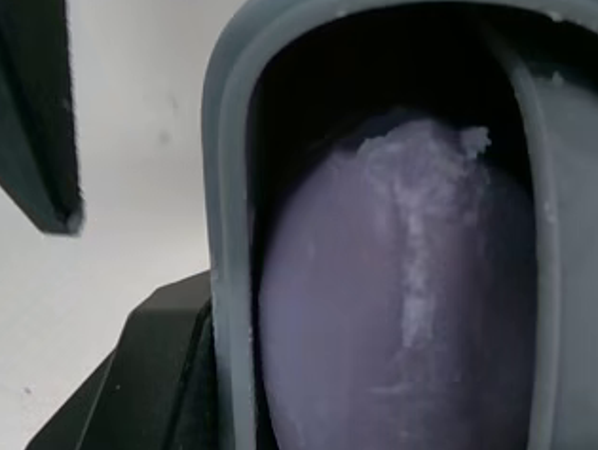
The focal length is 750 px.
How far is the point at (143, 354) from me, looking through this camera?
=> It's roughly 6.7cm from the lens.
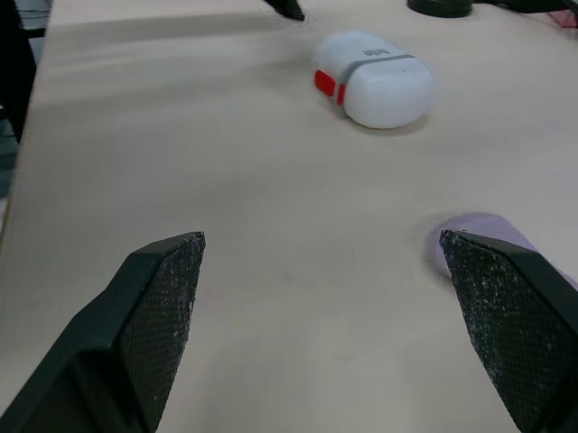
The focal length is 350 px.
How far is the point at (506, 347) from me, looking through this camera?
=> It's roughly 7.5cm from the lens.
